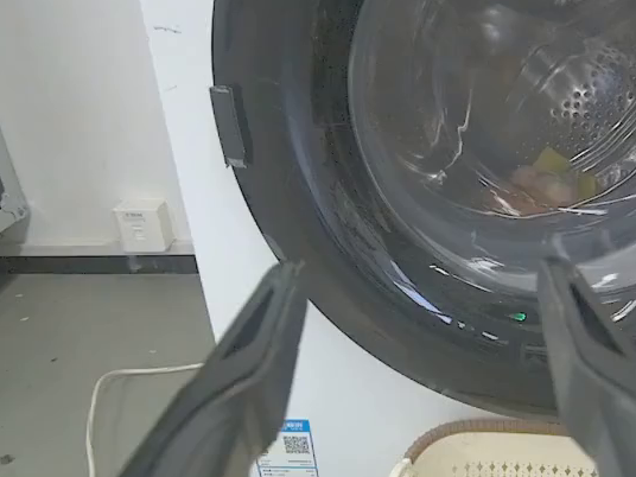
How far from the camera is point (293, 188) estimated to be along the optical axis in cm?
47.4

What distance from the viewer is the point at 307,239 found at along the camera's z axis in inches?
19.21

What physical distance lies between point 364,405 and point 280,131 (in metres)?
0.304

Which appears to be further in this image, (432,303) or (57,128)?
(57,128)

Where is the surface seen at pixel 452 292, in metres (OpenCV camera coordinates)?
(0.116, 0.048, 0.492)

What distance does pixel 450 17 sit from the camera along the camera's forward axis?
0.444 m

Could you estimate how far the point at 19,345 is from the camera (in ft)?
3.685

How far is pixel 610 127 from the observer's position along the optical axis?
0.451 m

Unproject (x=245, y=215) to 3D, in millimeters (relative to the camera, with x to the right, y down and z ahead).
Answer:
(-61, -19, 525)

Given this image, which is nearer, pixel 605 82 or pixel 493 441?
pixel 605 82

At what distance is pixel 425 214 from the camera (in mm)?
510

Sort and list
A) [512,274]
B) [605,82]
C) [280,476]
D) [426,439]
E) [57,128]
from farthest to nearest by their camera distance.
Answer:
1. [57,128]
2. [280,476]
3. [426,439]
4. [512,274]
5. [605,82]

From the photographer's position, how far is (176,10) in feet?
1.508

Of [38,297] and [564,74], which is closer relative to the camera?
[564,74]

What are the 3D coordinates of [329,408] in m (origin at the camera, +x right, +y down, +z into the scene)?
(0.013, 0.179, 0.615)

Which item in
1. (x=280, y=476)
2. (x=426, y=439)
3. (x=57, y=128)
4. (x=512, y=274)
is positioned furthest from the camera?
(x=57, y=128)

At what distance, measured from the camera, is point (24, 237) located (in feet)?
4.345

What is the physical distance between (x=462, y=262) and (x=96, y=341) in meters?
0.795

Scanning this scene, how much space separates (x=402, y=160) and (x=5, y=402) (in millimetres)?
796

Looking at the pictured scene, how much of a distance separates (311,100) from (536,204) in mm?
216

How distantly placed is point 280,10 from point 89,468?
2.188 ft

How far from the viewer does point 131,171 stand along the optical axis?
120.0 cm

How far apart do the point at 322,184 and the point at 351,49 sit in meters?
0.108
